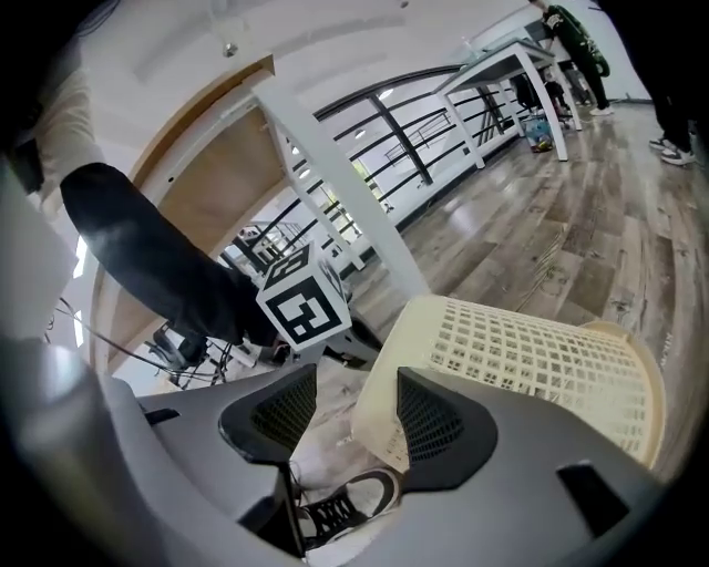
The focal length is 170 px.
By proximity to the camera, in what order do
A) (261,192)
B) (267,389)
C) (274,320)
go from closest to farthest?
(267,389), (274,320), (261,192)

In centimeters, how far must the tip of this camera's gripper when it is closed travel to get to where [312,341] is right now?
5.4

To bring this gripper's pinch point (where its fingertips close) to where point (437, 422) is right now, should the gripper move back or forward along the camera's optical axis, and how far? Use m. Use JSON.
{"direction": "back", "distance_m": 0.052}

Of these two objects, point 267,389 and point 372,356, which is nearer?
point 267,389

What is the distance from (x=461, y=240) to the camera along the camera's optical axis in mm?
646

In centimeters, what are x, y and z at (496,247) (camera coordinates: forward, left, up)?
(49.1, -50.4, 13.7)

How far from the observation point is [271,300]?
0.13 meters

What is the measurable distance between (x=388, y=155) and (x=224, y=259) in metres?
1.35

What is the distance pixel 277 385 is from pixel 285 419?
19mm

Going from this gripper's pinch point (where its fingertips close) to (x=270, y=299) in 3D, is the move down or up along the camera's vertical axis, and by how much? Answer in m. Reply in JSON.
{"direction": "up", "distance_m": 0.041}

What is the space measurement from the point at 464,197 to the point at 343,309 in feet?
3.85

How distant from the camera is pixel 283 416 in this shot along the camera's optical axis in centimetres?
6.2

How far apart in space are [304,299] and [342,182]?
0.24m

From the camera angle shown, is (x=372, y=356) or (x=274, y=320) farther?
(x=372, y=356)

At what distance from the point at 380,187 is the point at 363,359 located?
49.24 inches

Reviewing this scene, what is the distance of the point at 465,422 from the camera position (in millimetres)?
39

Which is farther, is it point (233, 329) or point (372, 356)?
point (372, 356)

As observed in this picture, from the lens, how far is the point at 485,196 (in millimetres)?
742

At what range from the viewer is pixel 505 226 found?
51.8cm

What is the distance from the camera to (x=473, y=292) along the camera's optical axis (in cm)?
44.9

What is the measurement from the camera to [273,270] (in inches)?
6.36

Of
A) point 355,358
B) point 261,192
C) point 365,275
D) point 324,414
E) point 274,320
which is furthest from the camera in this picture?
point 365,275

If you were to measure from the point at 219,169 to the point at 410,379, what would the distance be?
0.66 meters

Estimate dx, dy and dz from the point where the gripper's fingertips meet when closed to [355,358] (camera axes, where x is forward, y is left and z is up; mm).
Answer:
(91, -5, -37)

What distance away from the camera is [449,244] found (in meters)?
0.69

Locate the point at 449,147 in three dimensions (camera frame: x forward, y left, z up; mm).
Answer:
(1089, -798, 1187)

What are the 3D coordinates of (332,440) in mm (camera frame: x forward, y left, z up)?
(385, 69, -454)
